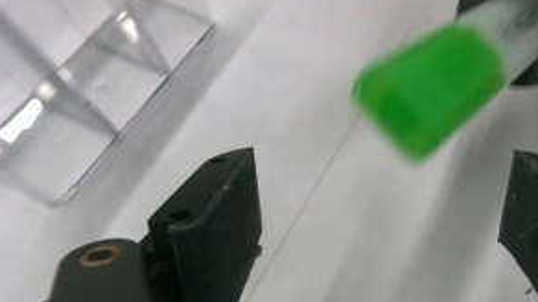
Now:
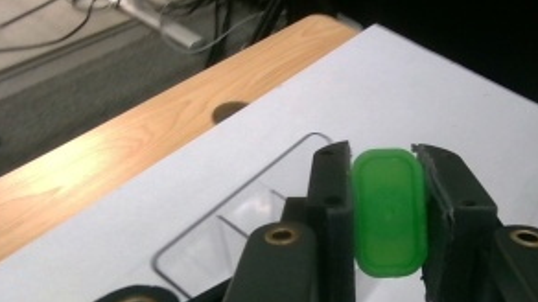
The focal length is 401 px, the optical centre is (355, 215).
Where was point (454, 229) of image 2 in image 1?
on the gripper
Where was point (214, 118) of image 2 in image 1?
out of view
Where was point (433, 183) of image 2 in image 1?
on the gripper
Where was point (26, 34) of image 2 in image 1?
out of view
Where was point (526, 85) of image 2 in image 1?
out of view
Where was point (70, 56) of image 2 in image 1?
out of view
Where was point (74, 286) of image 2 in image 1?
out of view
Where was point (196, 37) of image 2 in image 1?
out of view
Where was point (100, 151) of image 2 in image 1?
out of view
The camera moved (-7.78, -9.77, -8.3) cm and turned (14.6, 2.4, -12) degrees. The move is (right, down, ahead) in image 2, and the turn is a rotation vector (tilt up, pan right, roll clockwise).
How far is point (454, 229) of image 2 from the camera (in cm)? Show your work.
In image 1: it moves with the camera, so can't triangulate
Depth by eye ≈ 8.7 cm
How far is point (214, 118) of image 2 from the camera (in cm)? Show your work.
In image 1: out of view, so can't triangulate
Depth by eye ≈ 43.0 cm
